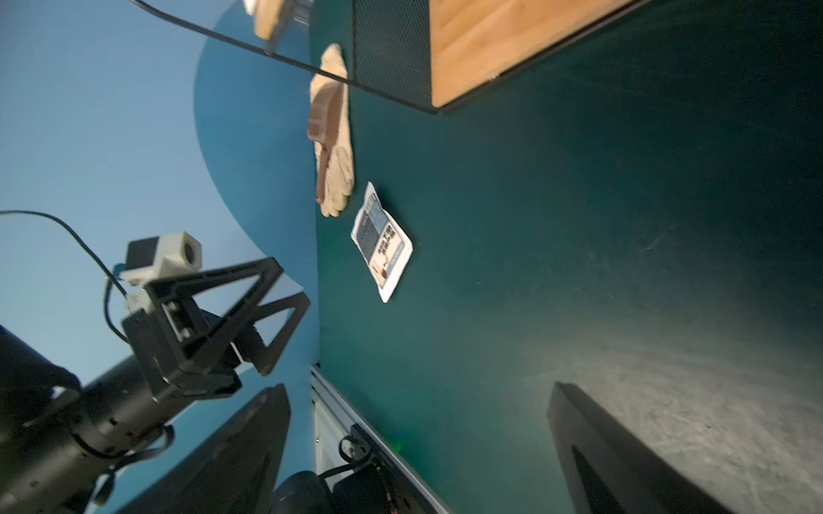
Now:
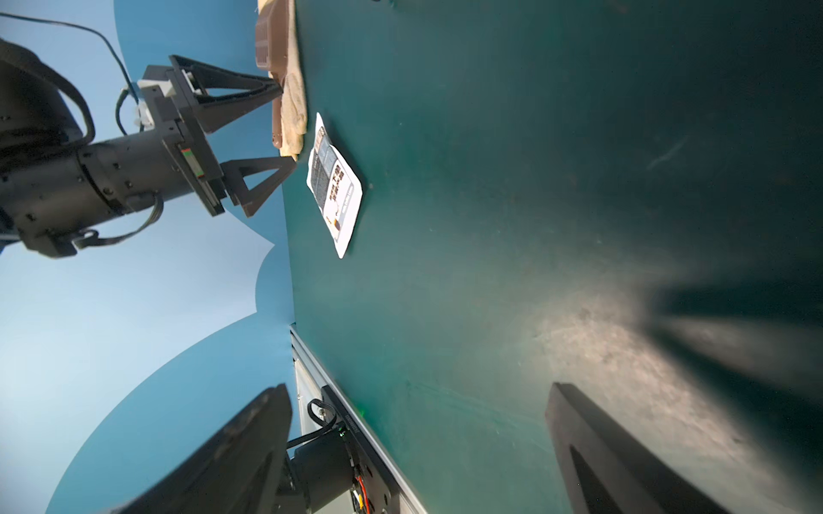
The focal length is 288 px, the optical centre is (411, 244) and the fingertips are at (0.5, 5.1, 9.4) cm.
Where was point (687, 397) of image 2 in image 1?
[676, 401]
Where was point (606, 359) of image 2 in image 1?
[621, 379]
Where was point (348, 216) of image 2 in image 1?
[396, 268]
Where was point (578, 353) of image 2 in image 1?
[601, 376]
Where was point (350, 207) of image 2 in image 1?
[399, 261]
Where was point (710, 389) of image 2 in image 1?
[693, 393]
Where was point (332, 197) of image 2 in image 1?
[381, 250]
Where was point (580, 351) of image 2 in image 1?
[602, 374]
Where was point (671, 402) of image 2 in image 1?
[666, 405]
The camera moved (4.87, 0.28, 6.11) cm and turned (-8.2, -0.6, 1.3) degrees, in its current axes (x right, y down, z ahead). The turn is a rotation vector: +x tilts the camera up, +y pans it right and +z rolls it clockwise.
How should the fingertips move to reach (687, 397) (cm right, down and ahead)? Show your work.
In image 1: (676, 401)
Lens distortion: small, but non-square pixels can throw off triangulation
Estimated depth ≈ 9.9 cm
Right of the camera ≈ 9.5 cm
Down from the camera ≈ 4.9 cm
From the fingertips = (right, down, depth) - fingertips = (9.5, 4.9, 9.9) - (0.5, 5.1, 9.4) = (9.0, -0.2, 0.5) cm
Would closing now pinch that exact spot? no
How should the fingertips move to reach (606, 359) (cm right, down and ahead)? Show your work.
In image 1: (621, 379)
Lens distortion: small, but non-square pixels can throw off triangulation
Estimated depth ≈ 11.8 cm
Right of the camera ≈ 8.0 cm
Down from the camera ≈ 4.4 cm
From the fingertips = (right, down, depth) - fingertips = (8.0, 4.4, 11.8) - (0.5, 5.1, 9.4) = (7.5, -0.7, 2.4) cm
Would closing now pinch that exact spot? no
